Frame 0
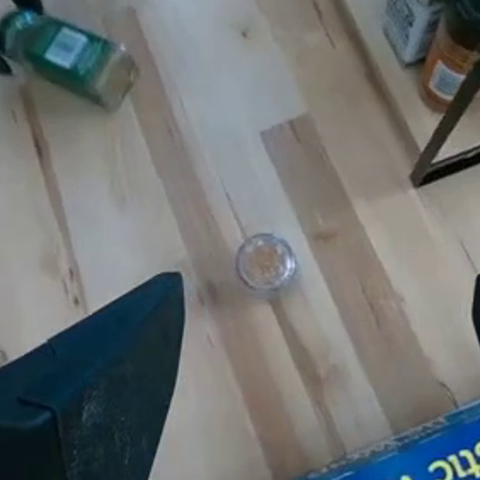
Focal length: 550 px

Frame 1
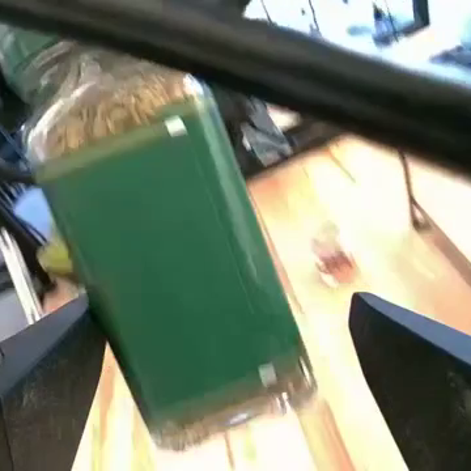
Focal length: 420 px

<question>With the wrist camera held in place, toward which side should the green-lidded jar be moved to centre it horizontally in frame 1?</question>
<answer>Right.</answer>
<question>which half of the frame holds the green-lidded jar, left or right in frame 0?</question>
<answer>Left.</answer>
